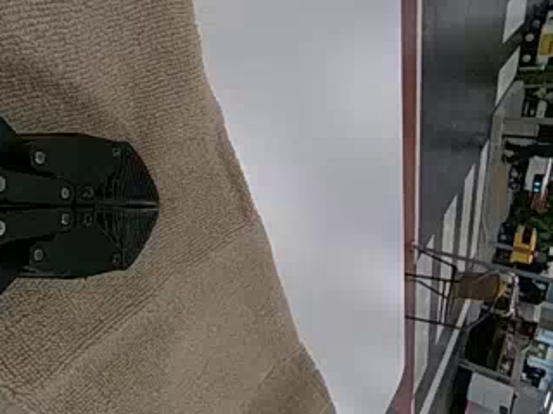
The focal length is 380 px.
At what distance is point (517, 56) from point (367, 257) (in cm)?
803.6

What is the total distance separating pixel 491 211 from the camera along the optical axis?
22.669ft

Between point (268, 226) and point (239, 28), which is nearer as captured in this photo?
point (239, 28)

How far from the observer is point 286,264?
1.039 ft

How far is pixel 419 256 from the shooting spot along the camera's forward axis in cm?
368.6

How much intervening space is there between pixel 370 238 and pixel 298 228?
0.547 feet

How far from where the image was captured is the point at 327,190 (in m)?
0.352

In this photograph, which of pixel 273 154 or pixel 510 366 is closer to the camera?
pixel 273 154

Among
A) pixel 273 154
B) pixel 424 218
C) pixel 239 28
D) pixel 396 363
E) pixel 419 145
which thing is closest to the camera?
pixel 239 28

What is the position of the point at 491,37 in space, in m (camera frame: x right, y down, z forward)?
(2.773, -2.195, 4.754)

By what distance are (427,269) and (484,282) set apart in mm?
751

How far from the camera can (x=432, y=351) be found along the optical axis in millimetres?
5114

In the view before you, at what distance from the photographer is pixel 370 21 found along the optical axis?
35.8cm

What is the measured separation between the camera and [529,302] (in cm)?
891.3

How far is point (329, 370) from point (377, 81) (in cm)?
32.7

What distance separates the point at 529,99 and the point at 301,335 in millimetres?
9133

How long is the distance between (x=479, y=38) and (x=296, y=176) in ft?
16.415

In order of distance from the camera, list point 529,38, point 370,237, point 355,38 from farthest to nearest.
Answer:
point 529,38 → point 370,237 → point 355,38

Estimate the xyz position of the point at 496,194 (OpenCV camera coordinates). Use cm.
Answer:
(418.2, -24.5, 703.6)

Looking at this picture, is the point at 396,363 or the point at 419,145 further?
the point at 419,145

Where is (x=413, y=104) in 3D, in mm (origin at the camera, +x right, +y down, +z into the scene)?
(1092, -817, 2956)

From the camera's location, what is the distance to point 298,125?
0.964ft

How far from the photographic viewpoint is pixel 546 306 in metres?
8.770
